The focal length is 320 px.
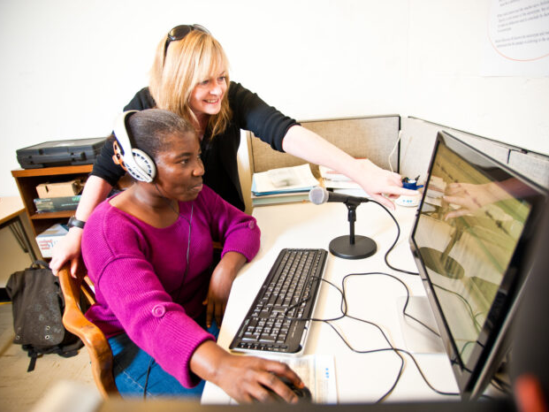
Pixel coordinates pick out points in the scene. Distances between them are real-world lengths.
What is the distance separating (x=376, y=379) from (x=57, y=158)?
1989mm

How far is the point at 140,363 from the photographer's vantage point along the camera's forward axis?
34.0 inches

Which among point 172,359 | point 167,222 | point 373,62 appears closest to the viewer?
point 172,359

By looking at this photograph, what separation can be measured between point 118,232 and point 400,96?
1.67 metres

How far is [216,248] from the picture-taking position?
127cm

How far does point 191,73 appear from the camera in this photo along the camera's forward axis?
43.8 inches

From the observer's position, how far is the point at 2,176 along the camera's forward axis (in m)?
2.19

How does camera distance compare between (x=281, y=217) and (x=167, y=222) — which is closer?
(x=167, y=222)

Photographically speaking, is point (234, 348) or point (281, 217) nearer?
point (234, 348)

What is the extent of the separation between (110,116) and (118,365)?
5.54 feet

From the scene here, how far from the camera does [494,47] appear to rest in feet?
2.94

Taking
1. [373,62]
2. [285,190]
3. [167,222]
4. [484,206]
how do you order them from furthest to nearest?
[373,62] → [285,190] → [167,222] → [484,206]

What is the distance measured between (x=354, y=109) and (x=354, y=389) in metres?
1.65

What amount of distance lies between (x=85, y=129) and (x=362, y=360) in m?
2.19

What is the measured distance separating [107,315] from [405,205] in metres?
1.14

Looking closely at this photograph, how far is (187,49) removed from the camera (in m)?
1.09

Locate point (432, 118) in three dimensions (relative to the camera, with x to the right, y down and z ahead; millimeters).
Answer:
(690, -379, 1384)

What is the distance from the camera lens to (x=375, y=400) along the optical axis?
0.55m

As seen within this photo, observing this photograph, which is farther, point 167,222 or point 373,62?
point 373,62

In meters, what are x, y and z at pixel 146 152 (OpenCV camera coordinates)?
(-0.33, -0.14, 0.85)

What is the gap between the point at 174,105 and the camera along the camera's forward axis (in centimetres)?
112

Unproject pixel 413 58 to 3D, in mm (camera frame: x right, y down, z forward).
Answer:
(723, -765, 1654)

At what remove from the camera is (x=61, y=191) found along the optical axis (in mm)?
1926
